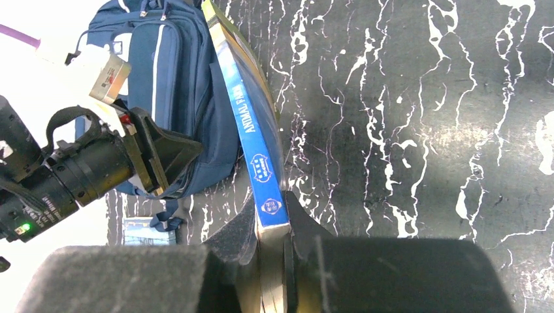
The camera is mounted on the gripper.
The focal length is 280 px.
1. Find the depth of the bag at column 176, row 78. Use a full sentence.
The distance from the camera to the bag at column 176, row 78 is 40.2 cm.
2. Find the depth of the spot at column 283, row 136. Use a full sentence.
The distance from the camera to the spot at column 283, row 136 is 38.8 cm.
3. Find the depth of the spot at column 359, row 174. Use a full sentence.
The distance from the camera to the spot at column 359, row 174 is 32.8 cm.
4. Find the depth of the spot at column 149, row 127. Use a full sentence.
The distance from the camera to the spot at column 149, row 127 is 28.6 cm.
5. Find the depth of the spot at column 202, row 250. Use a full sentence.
The distance from the camera to the spot at column 202, row 250 is 3.3 cm.
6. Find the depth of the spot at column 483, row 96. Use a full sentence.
The distance from the camera to the spot at column 483, row 96 is 25.8 cm.
